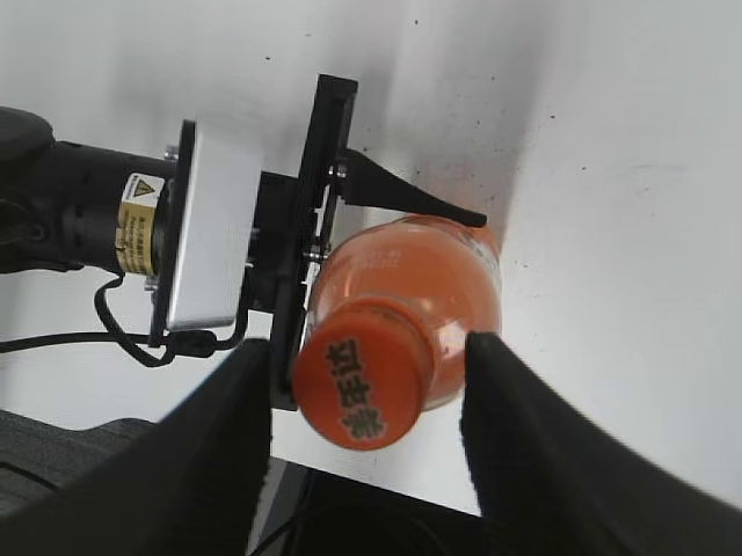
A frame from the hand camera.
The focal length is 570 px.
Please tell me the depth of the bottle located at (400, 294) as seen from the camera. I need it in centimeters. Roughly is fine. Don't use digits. Fourteen centimetres
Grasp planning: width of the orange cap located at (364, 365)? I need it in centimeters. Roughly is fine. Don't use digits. Three centimetres
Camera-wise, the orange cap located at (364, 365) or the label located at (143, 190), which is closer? The orange cap
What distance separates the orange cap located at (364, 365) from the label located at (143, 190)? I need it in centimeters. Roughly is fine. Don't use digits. Seventeen centimetres
